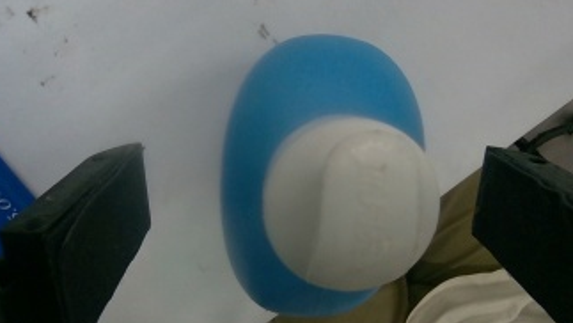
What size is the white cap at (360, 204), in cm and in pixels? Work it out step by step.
Physical span ≈ 3.1 cm
Edges: (263, 204), (439, 204)
Span in pixels = 439 - 263 = 176 px
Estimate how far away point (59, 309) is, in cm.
6.3
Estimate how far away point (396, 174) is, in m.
0.061
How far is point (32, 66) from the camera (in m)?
0.243
